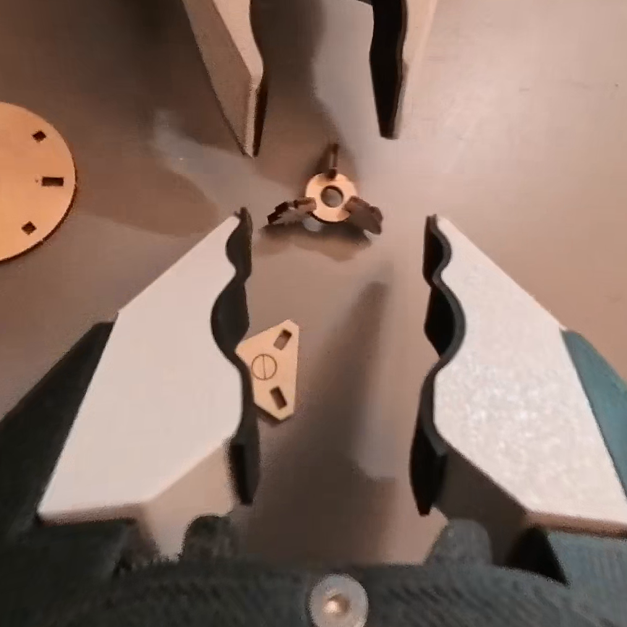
**how far the spot at column 168, row 115 from the spot at column 255, row 487
I need it in cm. Reply in plain English.**
The vector from the spot at column 168, row 115 to the spot at column 255, row 487 has a length of 13.3 centimeters.

**how far the spot at column 174, row 154 from the spot at column 163, row 204
I need it in cm. Reply in plain English.**
The vector from the spot at column 174, row 154 to the spot at column 163, row 204 has a length of 1.8 centimeters.

**how far the spot at column 490, row 243 from the spot at column 415, row 190
I need it in cm. Reply in plain English.**
The vector from the spot at column 490, row 243 to the spot at column 415, row 190 has a length of 3.3 centimeters.

**How far is the spot at column 163, row 204 from where the picture was taken (cm)? Reply in plain English.**
The camera sees the spot at column 163, row 204 at a depth of 16.2 centimeters.

**Compute the depth of the spot at column 255, row 487 in camera coordinates. I need it in cm. Reply in plain English.**
The distance from the camera to the spot at column 255, row 487 is 8.2 centimeters.

**How far from the camera would you say the spot at column 334, row 434 is (cm)? Reply in plain English.**
Looking through the camera, the spot at column 334, row 434 is about 15.8 centimeters away.

**Tell me how far into the scene the spot at column 168, row 115 sits, measured from the camera. I need it in cm. Reply in plain English.**
From the lens, the spot at column 168, row 115 is about 16.6 centimeters away.

**So how far away from us is the spot at column 174, row 154 in this picture (cm)? Reply in plain English.**
The estimated depth of the spot at column 174, row 154 from the camera is 16.5 centimeters.

